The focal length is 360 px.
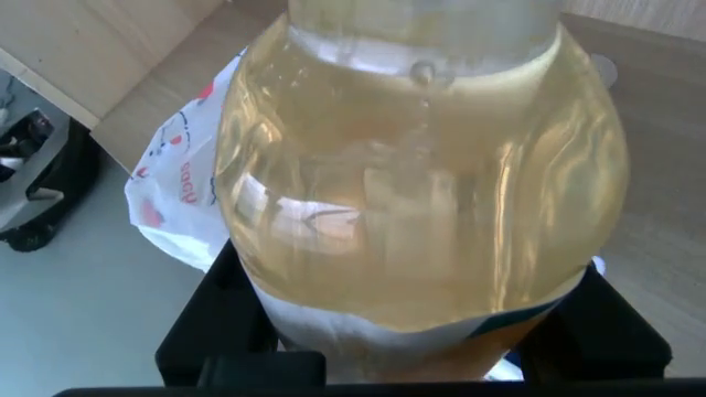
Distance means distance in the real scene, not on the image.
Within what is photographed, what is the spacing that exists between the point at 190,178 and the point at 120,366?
1173mm

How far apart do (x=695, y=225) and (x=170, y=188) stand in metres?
0.468

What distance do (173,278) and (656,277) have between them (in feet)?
4.551

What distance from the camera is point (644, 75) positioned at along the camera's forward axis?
377mm

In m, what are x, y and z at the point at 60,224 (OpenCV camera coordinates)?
(-1.284, 0.129, 1.587)

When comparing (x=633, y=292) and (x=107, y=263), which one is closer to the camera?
(x=633, y=292)

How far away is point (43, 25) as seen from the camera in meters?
0.497

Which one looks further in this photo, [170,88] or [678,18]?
[170,88]

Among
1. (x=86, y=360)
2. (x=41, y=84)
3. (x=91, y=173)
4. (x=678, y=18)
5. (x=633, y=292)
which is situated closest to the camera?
(x=633, y=292)

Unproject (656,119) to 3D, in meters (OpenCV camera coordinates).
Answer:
(0.301, -0.074, 0.349)

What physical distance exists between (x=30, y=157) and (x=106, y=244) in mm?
514

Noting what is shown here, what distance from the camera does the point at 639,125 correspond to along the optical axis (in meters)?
0.350

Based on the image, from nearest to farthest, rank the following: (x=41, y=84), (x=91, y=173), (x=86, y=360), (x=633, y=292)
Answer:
(x=633, y=292) < (x=41, y=84) < (x=86, y=360) < (x=91, y=173)

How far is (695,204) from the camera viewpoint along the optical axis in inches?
11.86

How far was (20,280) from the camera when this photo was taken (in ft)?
4.868

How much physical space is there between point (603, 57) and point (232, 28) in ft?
1.859

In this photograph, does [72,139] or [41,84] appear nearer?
[41,84]

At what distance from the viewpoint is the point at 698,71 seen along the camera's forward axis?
14.35 inches

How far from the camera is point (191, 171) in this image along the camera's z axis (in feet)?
1.222

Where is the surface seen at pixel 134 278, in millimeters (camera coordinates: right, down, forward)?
(-816, 314, 1355)

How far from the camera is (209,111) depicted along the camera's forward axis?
33.4 centimetres

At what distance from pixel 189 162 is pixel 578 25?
47.8 cm

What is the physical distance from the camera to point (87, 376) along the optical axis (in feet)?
3.952
